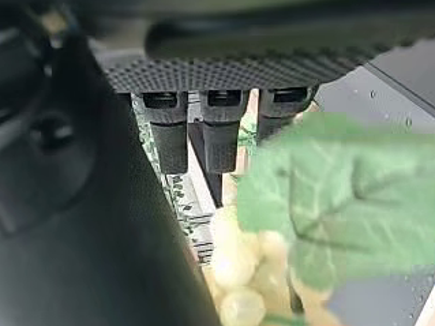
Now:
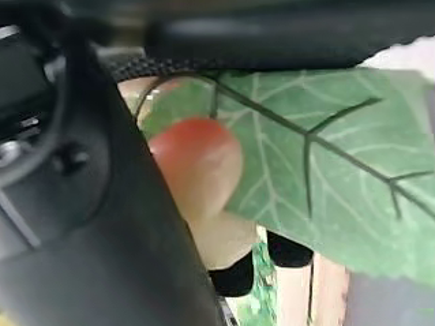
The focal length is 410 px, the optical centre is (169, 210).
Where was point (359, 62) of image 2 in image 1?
on the gripper
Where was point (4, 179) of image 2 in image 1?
moved
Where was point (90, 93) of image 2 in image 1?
on the gripper
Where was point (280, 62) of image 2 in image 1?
on the gripper
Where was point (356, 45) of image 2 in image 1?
on the gripper
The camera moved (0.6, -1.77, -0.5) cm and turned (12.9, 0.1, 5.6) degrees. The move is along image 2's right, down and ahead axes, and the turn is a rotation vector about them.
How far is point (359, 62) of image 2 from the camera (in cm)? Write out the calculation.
Match in image 1: it moves with the camera, so can't triangulate
Depth by eye ≈ 7.9 cm
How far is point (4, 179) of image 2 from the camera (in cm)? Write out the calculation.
Match in image 1: it moved, so can't triangulate
Depth by eye ≈ 5.0 cm
